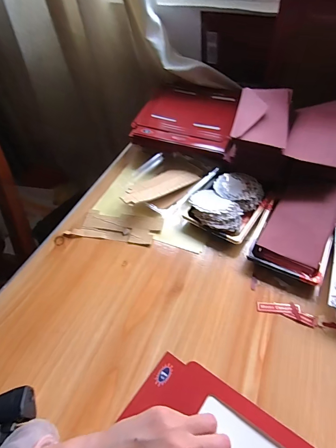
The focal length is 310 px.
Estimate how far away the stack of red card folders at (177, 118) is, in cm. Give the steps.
Opposite edges: (132, 121), (230, 139)
Real span ≈ 22.5 cm
Apparent span = √((230 - 132)² + (139 - 121)²) = 100 px
Depth = focal length × real span / apparent span = 310 × 22.5 / 100 = 69.8 cm
